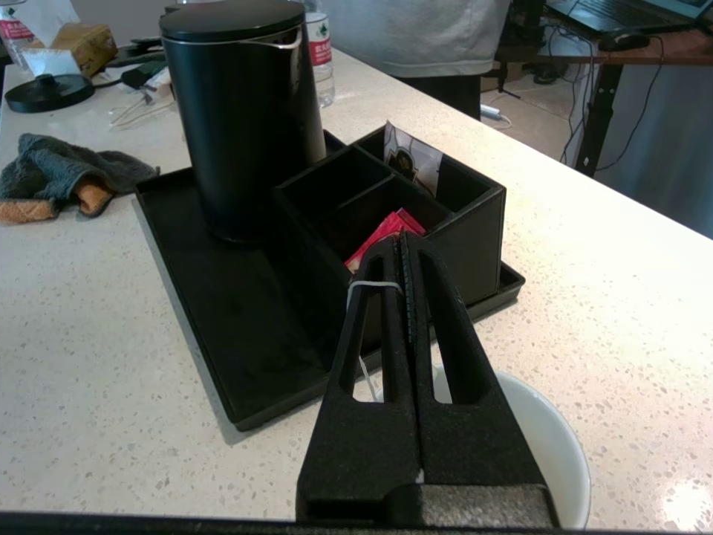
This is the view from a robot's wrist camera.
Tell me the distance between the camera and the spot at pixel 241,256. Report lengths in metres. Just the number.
0.445

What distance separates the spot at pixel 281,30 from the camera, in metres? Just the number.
0.361

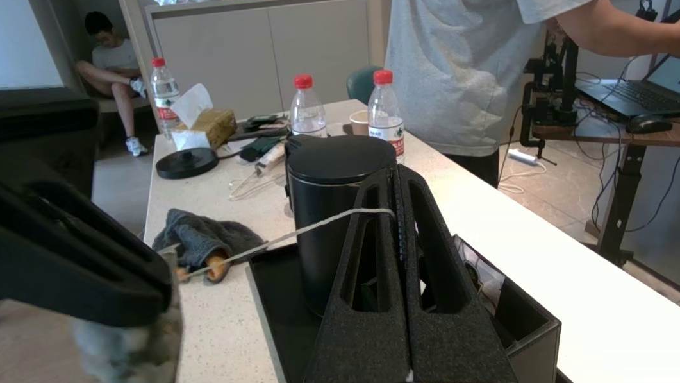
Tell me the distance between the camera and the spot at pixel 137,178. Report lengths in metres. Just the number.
3.188

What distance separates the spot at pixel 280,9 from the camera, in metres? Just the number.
2.024

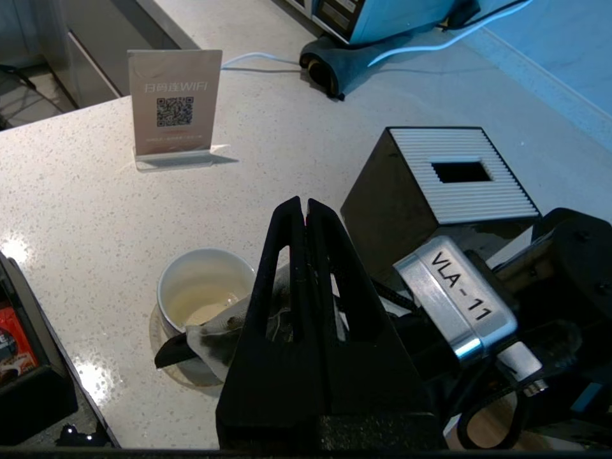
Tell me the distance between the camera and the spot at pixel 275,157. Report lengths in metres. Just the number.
0.603

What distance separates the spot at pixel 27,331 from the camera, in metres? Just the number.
0.302

